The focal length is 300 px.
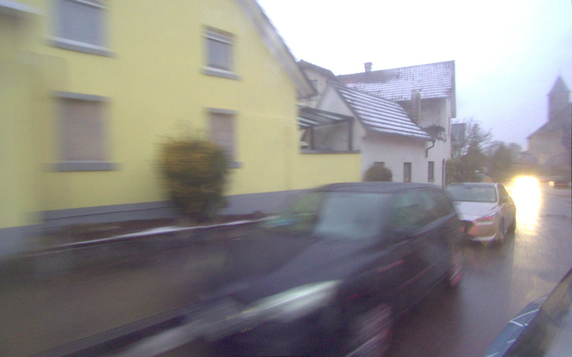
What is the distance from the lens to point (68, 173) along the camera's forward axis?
21.9 ft

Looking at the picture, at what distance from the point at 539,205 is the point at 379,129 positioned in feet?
38.5

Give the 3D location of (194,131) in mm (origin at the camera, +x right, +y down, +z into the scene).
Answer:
(-2374, -1154, 8046)

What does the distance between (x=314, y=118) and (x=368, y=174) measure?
3.26 m

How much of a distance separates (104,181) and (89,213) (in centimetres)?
78

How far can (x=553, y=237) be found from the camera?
7.84m

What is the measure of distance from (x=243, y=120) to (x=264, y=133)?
2.94 feet

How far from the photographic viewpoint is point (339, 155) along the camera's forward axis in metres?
11.5

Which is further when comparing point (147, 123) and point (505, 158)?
point (505, 158)

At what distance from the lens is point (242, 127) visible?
9.39m

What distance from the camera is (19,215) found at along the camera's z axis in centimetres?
475

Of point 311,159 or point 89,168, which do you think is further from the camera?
point 311,159

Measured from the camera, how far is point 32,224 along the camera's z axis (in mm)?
5708

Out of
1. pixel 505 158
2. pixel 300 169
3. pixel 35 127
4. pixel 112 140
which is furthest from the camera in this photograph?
pixel 505 158

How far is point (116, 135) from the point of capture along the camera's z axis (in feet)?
23.9

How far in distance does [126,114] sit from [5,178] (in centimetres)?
317

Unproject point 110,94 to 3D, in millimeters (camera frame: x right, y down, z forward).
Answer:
(-4157, -1877, 7157)

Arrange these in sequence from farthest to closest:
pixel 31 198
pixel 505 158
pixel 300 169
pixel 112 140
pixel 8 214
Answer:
pixel 505 158 > pixel 300 169 > pixel 112 140 > pixel 31 198 > pixel 8 214

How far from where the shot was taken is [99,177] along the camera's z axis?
705 cm

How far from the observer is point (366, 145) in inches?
479

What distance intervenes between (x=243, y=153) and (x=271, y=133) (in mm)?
1303

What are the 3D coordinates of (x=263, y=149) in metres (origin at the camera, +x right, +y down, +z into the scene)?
(-0.63, -0.83, 9.90)

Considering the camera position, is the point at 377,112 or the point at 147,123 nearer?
the point at 147,123
